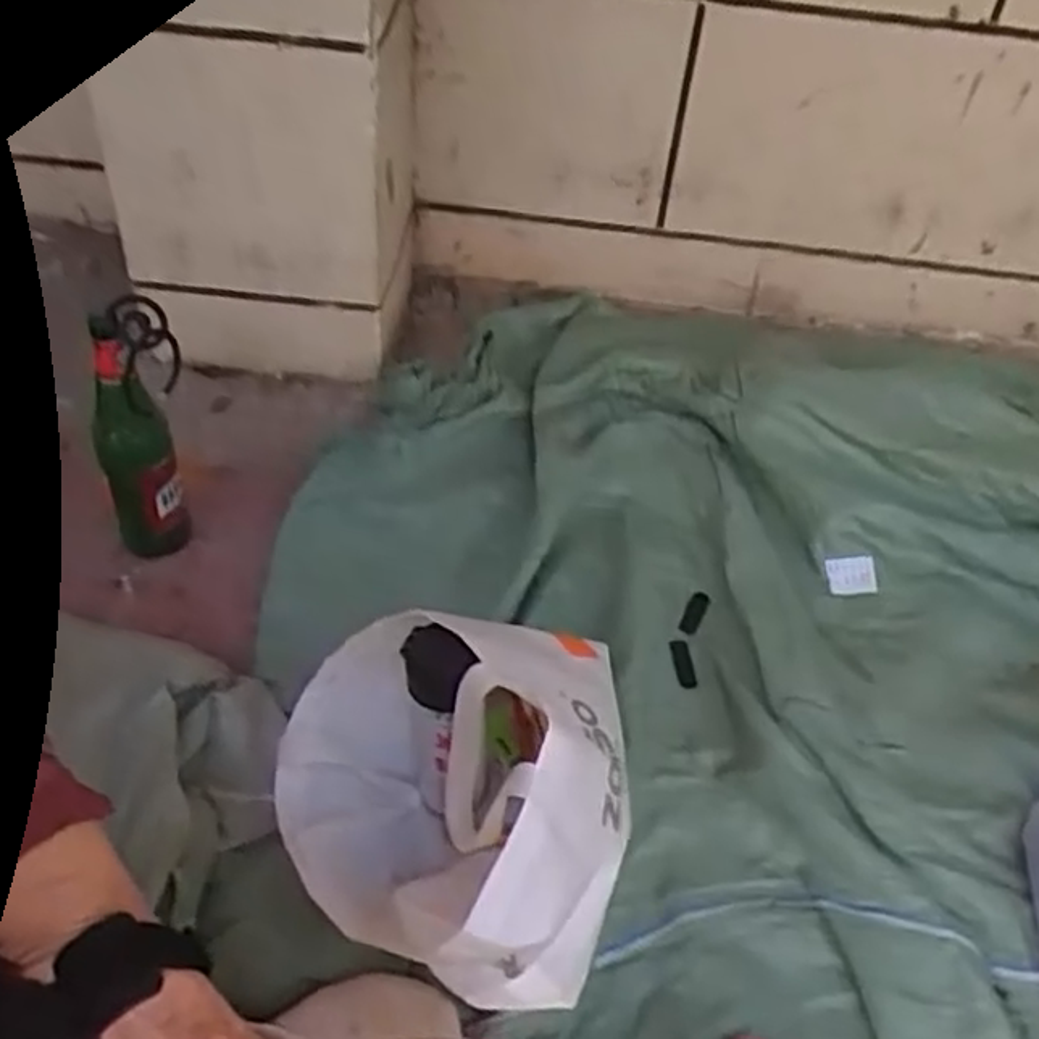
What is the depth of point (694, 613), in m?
1.09
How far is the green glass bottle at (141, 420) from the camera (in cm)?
101.5
